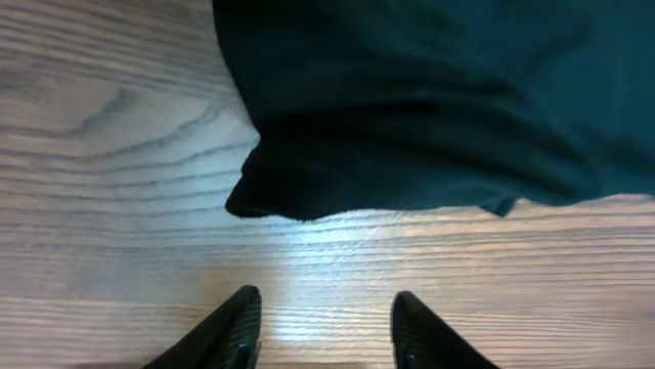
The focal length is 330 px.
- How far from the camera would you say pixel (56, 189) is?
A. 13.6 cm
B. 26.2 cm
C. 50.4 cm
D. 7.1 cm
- A.
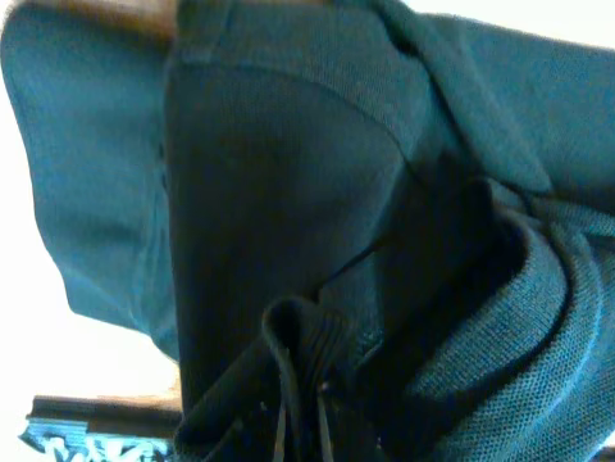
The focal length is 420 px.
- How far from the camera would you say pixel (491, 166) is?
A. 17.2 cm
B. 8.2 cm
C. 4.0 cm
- A.
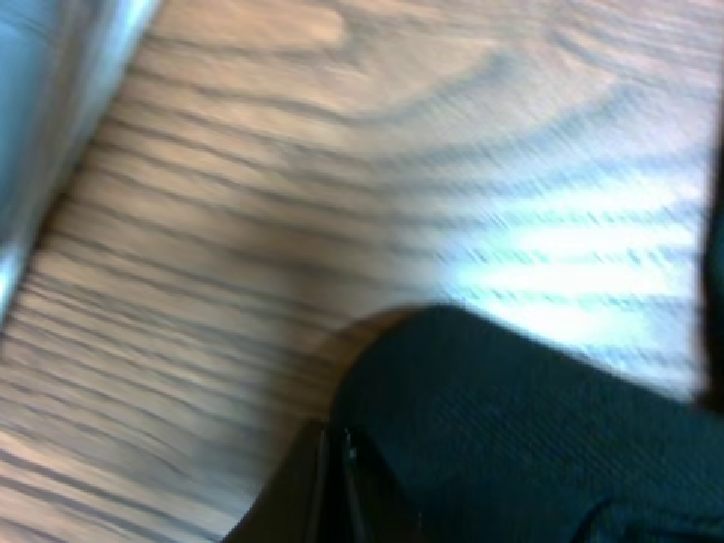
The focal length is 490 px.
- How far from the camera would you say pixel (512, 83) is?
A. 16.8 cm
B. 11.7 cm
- B.
